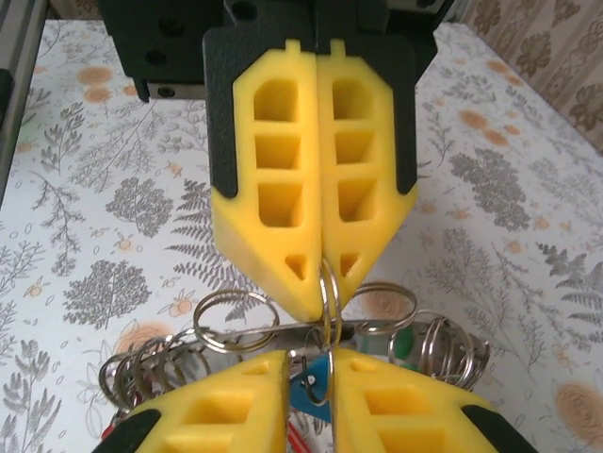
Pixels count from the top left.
**The spot at (229, 45) is how far from the camera? Round it. Don't use digits.**
eight centimetres

**I'm wondering how far the spot at (223, 378) is from the spot at (312, 39). Round it. Don't use digits.**
eight centimetres

**How far off is the spot at (312, 39) from whoever took this picture? Round it. Don't use digits.**
nine centimetres

**Distance of the spot at (246, 188) relative to the spot at (346, 260)? Round it. Don't use digits.**
three centimetres

**The spot at (389, 41) and the spot at (361, 18): distance? Round it. Don't use digits.**
one centimetre

**Depth to the spot at (346, 260), please. Round it. Don't use digits.**
nine centimetres

**What's the depth to the spot at (246, 188)? Round it. Don't use digits.**
eight centimetres

